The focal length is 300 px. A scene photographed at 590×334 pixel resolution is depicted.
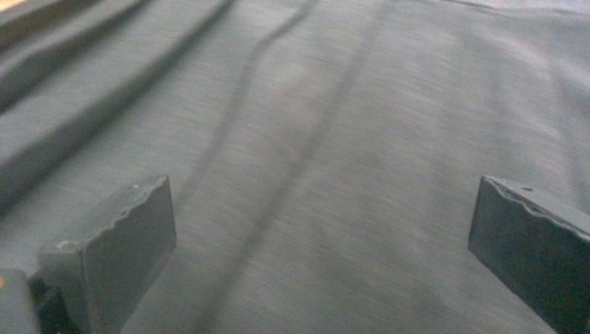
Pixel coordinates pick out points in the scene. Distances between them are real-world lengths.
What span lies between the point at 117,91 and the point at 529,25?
0.27 metres

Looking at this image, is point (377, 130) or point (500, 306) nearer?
point (500, 306)

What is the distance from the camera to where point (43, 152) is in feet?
0.55

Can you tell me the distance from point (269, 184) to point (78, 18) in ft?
0.67

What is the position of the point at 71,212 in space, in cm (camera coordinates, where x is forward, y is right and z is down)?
(15.2, -11.3, 2.3)

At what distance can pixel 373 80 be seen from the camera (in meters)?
0.18

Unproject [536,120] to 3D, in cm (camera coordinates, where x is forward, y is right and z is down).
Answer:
(16.6, 13.4, -2.6)

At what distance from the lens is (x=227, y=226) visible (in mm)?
144

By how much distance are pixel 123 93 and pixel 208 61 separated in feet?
0.18

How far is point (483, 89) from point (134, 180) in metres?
0.20

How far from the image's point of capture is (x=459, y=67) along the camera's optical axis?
18.6 cm

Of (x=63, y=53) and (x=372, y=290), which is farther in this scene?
(x=63, y=53)

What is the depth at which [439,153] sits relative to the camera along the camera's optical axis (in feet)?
0.51

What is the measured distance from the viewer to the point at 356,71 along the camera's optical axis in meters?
0.19

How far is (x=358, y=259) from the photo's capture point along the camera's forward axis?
5.22 inches

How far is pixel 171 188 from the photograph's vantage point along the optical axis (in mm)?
154

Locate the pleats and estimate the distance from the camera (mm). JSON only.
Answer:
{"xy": [313, 125], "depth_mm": 168}
